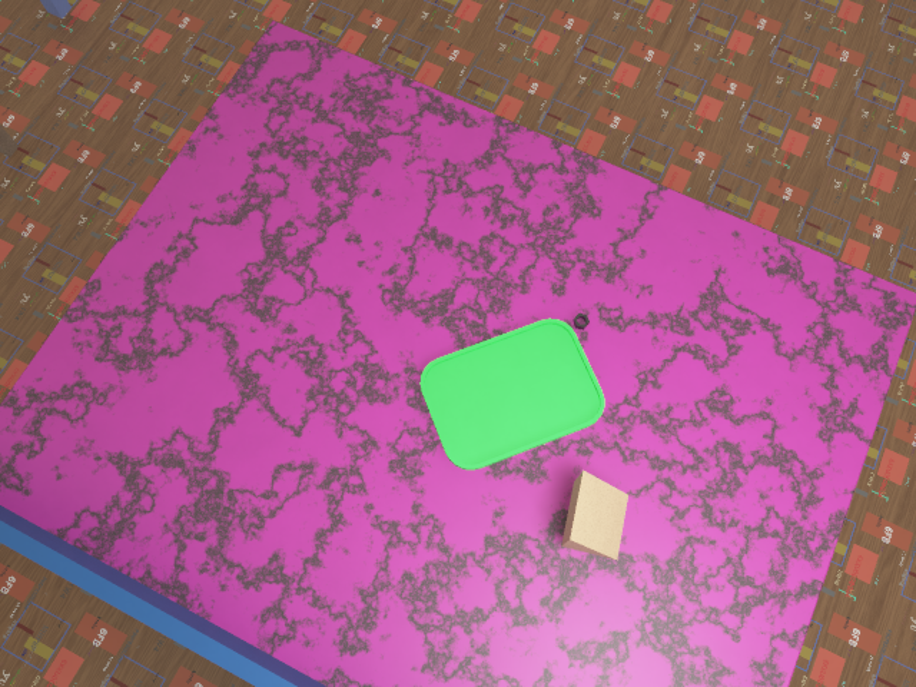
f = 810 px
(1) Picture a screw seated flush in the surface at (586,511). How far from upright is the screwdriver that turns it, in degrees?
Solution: 49
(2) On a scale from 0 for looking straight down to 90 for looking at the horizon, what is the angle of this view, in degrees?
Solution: 19
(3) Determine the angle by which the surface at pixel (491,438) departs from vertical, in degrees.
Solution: 90
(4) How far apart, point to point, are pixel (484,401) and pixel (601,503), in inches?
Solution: 8
